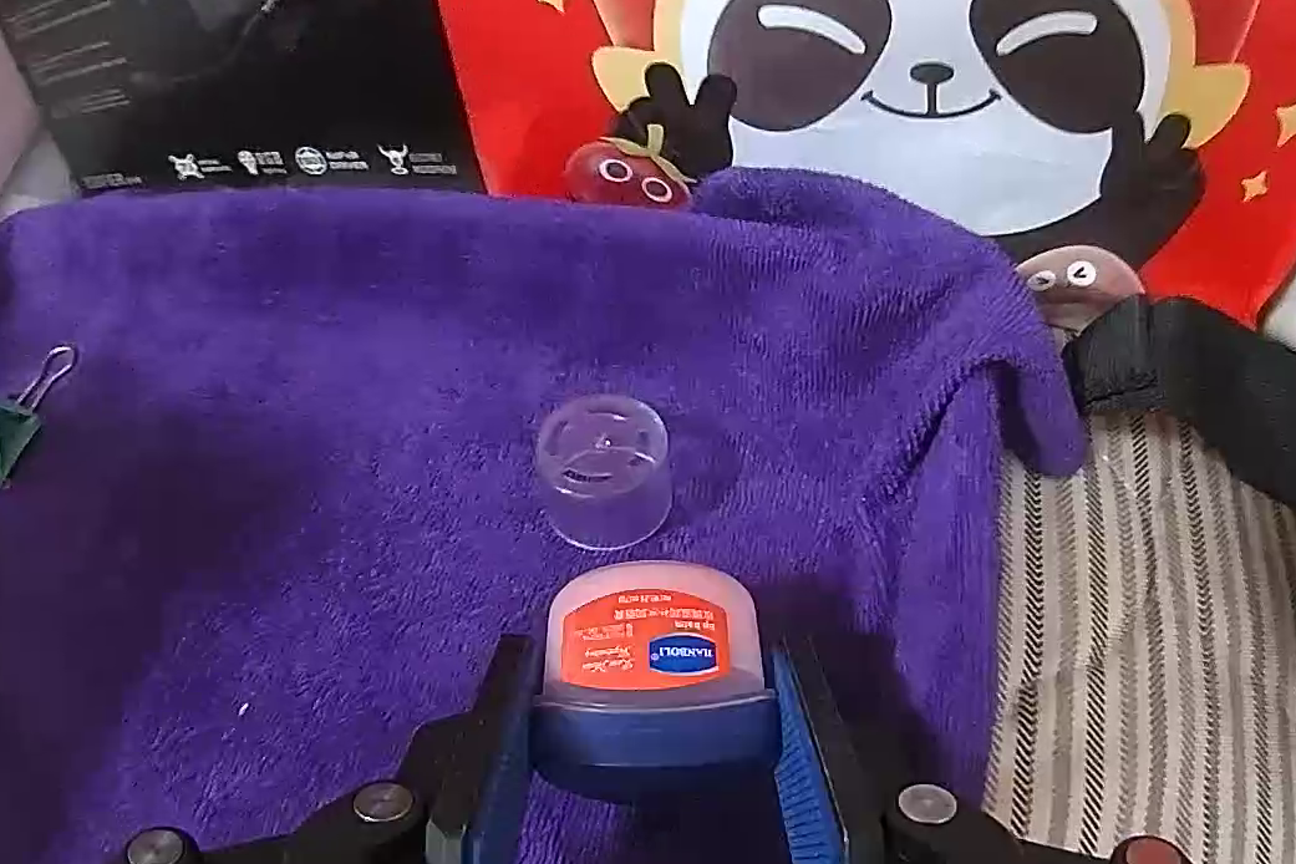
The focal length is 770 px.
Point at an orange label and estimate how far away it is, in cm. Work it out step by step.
Position in the image: (643, 636)
Edges: (563, 639), (727, 639)
Size in the image = 727 - 563 = 164 px
Real size: about 2.4 cm
Distance from the camera = focal length * real size / size in the image = 770 * 2.4 / 164 = 11.3 cm
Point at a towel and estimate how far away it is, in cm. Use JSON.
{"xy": [263, 547], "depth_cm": 15.9}
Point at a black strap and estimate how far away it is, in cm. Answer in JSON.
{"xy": [1272, 411], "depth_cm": 14.8}
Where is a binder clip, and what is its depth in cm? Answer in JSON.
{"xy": [0, 440], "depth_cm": 16.9}
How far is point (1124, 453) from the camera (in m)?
0.167
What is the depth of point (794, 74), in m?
0.145
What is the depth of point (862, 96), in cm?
14.5
